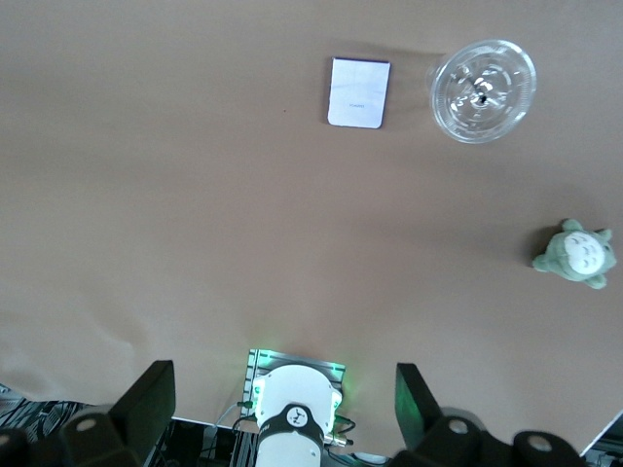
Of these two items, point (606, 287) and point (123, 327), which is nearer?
point (606, 287)

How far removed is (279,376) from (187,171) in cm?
42.3

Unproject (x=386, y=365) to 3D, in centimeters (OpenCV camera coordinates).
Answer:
(14.6, 26.2, 75.4)

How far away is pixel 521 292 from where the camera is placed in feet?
2.140

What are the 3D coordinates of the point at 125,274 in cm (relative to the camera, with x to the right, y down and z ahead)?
(-34.7, 7.3, 68.8)

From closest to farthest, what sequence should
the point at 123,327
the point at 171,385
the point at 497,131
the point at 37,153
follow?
the point at 171,385
the point at 497,131
the point at 37,153
the point at 123,327

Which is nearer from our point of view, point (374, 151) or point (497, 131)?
point (497, 131)

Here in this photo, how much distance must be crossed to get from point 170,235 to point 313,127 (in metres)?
0.306

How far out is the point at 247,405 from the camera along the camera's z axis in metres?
0.796

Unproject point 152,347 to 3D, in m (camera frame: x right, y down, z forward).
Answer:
(-0.333, 0.233, 0.773)

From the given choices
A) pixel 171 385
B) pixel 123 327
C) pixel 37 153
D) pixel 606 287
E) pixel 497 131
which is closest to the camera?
pixel 171 385

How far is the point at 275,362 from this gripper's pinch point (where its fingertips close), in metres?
0.645

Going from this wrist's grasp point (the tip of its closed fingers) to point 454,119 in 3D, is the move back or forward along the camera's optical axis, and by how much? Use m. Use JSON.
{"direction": "forward", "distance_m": 0.223}

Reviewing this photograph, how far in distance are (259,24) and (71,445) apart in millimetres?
506

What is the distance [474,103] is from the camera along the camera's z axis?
1.242 feet

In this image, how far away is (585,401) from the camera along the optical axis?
766mm

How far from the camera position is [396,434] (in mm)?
854

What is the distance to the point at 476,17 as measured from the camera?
1.527ft

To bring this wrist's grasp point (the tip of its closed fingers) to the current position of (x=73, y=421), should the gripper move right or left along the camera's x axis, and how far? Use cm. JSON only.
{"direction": "left", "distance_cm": 5.9}

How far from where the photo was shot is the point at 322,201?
0.595 meters

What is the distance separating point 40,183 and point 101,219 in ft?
0.352

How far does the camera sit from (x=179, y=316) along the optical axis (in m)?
0.728

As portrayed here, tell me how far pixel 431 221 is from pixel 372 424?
51.4 centimetres

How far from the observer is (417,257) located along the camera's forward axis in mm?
632

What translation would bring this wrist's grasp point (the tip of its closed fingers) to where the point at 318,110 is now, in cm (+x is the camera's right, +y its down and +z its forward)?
(1.8, -23.6, 36.7)

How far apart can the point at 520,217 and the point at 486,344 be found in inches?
10.55
